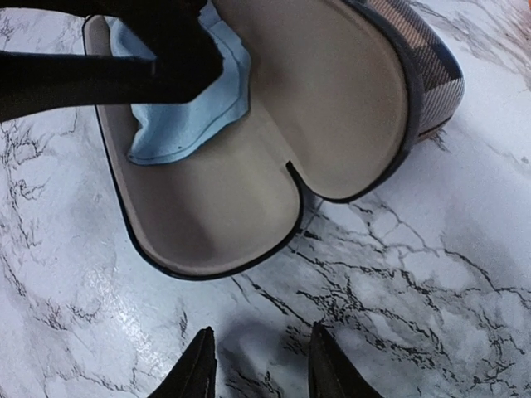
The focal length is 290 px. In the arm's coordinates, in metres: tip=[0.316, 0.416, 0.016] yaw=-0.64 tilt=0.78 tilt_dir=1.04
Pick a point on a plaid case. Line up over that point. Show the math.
Plaid case: pixel (437, 65)
Going straight down, the gripper lands at: (263, 339)
Gap right in the image ≈ 0.071 m
Gap up in the image ≈ 0.093 m
Image right, in the arm's axes = (cos(yaw), sin(yaw)) = (cos(-0.64), sin(-0.64)) = (0.802, -0.597)
Image up, in the arm's axes = (-sin(yaw), cos(yaw)) = (0.597, 0.802)
Move = gap right · image right + gap up · image up = 0.071 · (0.802, -0.597) + 0.093 · (0.597, 0.802) = (0.112, 0.032) m
Goal = tip + move = (0.316, 0.416) + (0.112, 0.032) = (0.428, 0.448) m
Length of the move = √(0.112² + 0.032²) = 0.116 m
Lined up to begin with (within 0.02 m)? 0.116 ≥ 0.02, so no
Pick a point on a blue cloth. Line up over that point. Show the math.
Blue cloth: pixel (172, 130)
Going straight down, the gripper lands at: (263, 339)
Gap right in the image ≈ -0.031 m
Gap up in the image ≈ 0.077 m
Image right, in the arm's axes = (cos(yaw), sin(yaw)) = (cos(-0.64), sin(-0.64)) = (0.802, -0.597)
Image up, in the arm's axes = (-sin(yaw), cos(yaw)) = (0.597, 0.802)
Move = gap right · image right + gap up · image up = -0.031 · (0.802, -0.597) + 0.077 · (0.597, 0.802) = (0.021, 0.080) m
Goal = tip + move = (0.316, 0.416) + (0.021, 0.080) = (0.337, 0.496) m
Length of the move = √(0.021² + 0.080²) = 0.083 m
Lined up to begin with (within 0.02 m)? 0.083 ≥ 0.02, so no
